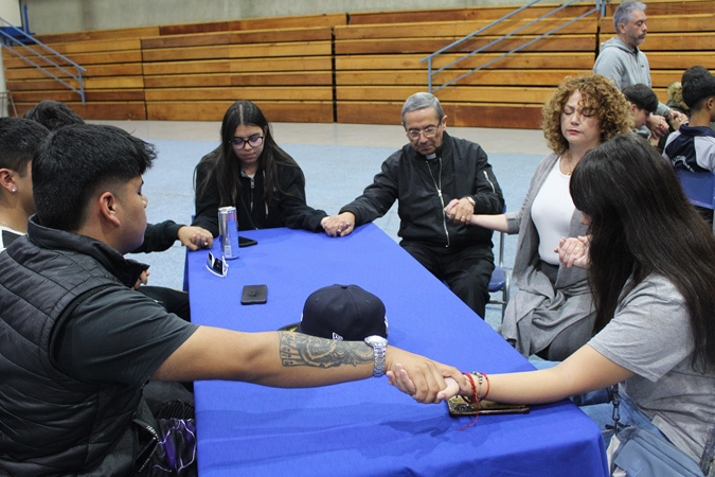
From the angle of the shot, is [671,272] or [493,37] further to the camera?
[493,37]

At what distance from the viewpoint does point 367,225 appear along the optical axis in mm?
3011

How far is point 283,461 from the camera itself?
1225mm

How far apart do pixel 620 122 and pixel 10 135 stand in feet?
7.16

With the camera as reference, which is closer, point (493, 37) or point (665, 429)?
point (665, 429)

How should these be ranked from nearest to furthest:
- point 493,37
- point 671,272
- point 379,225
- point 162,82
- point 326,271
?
1. point 671,272
2. point 326,271
3. point 379,225
4. point 493,37
5. point 162,82

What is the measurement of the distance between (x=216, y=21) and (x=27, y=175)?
420 inches

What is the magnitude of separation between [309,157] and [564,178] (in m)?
5.79

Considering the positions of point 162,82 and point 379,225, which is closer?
point 379,225

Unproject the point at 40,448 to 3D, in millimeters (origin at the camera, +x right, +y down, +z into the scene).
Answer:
(-622, 413, 1263)

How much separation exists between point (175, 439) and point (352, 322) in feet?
1.71

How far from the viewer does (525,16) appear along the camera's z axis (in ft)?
31.7

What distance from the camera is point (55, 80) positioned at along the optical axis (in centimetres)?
1350

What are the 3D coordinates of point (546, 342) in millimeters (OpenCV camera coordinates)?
(651, 361, 2266)

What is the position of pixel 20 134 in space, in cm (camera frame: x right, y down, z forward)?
(-113, -35, 218)

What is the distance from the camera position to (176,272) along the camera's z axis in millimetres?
4307

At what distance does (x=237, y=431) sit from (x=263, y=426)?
53 mm

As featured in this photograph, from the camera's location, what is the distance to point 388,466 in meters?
1.20

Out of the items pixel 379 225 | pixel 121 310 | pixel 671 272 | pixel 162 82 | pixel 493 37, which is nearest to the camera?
pixel 121 310

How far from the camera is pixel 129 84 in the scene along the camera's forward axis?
42.1 feet

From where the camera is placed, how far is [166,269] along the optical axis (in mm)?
4368

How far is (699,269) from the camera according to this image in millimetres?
1462

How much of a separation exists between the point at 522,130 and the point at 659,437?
8.58 meters
